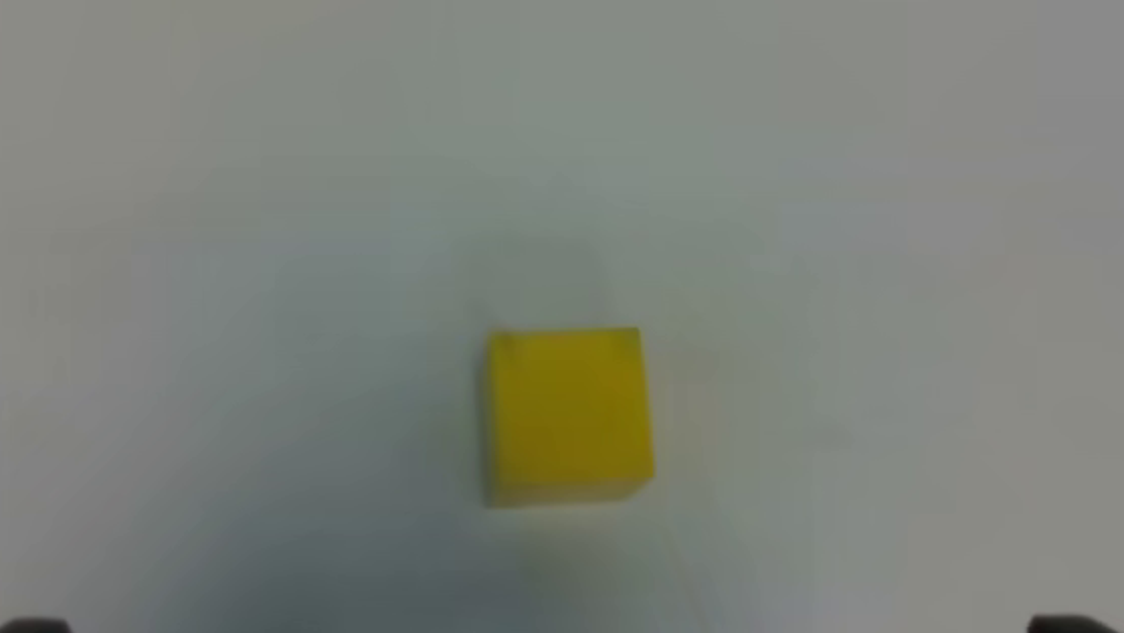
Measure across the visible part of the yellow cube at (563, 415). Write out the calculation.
Actual size ≈ 4.0 cm
Endpoints: (490, 419), (647, 411)
Apparent size = √((647 − 490)² + (419 − 411)²) = 157 px
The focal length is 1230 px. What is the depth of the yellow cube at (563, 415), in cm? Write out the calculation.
Depth = focal length × actual size / apparent size = 1230 × 4.0 / 157 = 31.3 cm
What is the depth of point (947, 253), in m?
0.375
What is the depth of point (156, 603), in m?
0.325
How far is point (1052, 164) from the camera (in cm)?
38.8
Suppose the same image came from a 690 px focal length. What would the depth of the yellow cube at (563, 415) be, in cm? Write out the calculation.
Depth = focal length × actual size / apparent size = 690 × 4.0 / 157 = 17.6 cm
